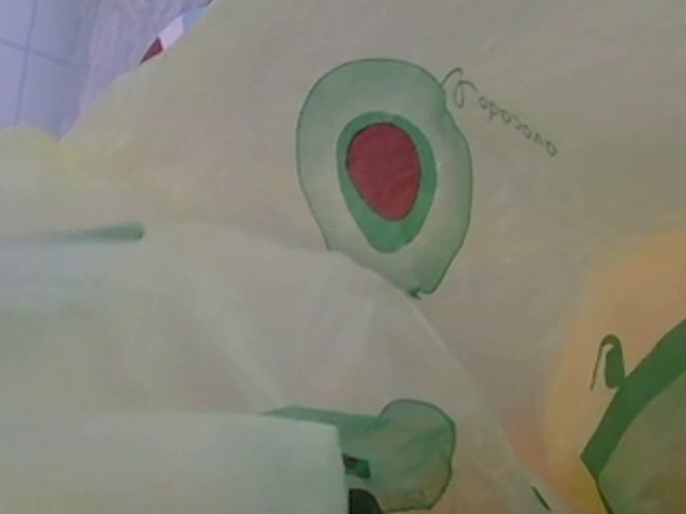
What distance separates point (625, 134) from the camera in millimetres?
187

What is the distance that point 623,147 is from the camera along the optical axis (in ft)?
0.614

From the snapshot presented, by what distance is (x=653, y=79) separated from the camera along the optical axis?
0.184m

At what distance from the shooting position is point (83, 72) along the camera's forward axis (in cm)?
70.7

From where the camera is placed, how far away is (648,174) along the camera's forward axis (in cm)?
18.4

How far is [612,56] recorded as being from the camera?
0.190 metres
